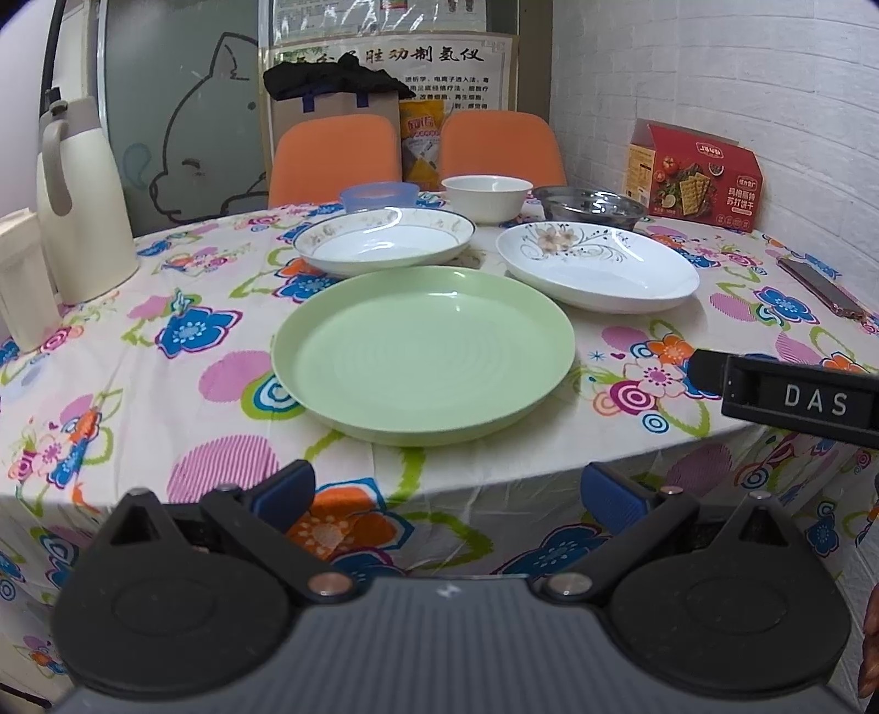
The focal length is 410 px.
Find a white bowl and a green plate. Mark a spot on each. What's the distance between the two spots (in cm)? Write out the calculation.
White bowl: pixel (488, 196), depth ≈ 44.5 cm
Green plate: pixel (423, 352), depth ≈ 25.3 cm
Difference in the image plane ≈ 19.6 cm
Depth difference = 44.5 - 25.3 = 19.2 cm
Distance = √(difference in the image plane² + depth difference²) = √(19.6² + 19.2²) = 27.4 cm
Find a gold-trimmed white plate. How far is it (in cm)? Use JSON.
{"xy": [385, 242], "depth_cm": 42.8}
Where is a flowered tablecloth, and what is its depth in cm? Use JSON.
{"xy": [165, 396], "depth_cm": 21.3}
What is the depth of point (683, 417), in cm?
20.4
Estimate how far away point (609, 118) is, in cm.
97.8
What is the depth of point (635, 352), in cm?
25.5
